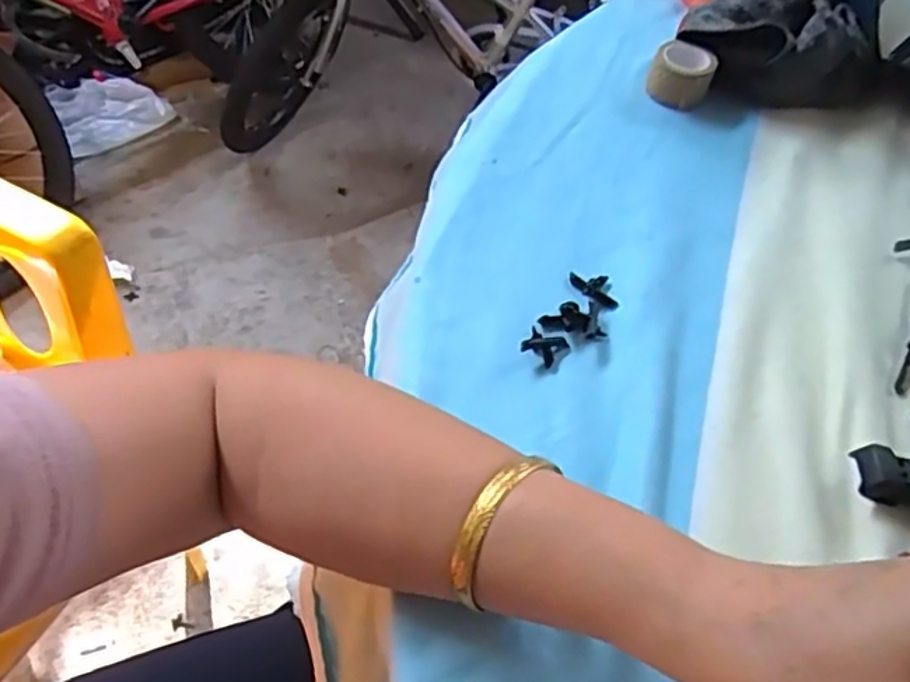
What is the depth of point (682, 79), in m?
0.48
